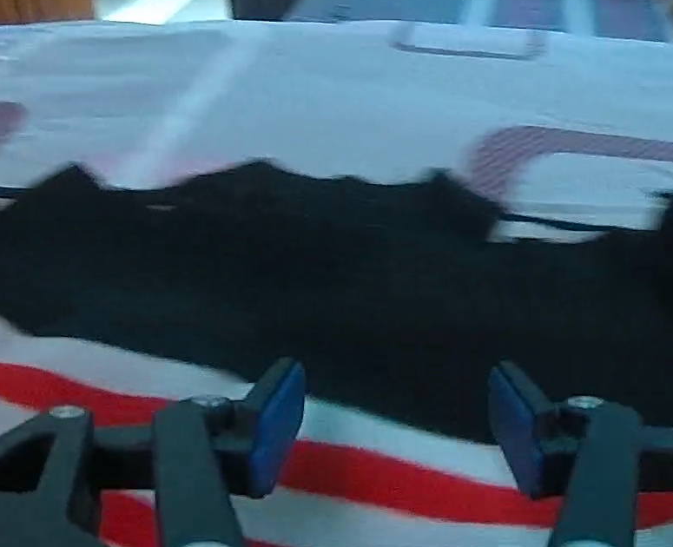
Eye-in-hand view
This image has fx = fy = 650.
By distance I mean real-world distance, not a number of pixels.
The vector from the spot at (102, 111) to the spot at (280, 141) has a length of 0.14 m.
The vector from the spot at (388, 383) to the spot at (16, 260) has a length of 0.19 m.
The vector from the spot at (307, 241) to the spot at (349, 405) has a length of 0.09 m.
The spot at (16, 260) lies at roughly 0.28 m from the camera.
